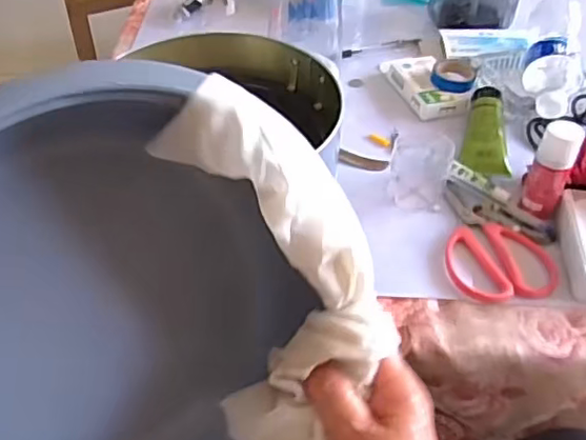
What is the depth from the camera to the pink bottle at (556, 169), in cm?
62.8
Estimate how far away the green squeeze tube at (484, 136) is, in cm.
75.8
